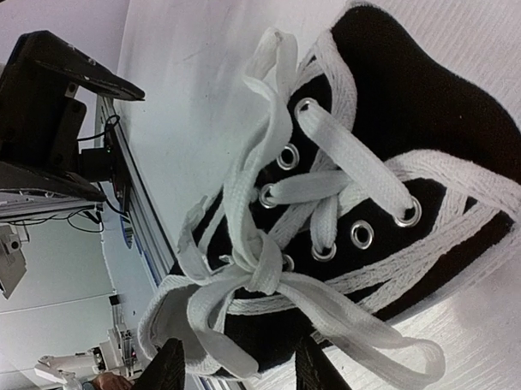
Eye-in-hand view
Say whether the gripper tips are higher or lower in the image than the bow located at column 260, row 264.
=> lower
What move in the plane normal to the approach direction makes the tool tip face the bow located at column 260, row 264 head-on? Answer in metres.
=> right 0.00, up 0.03
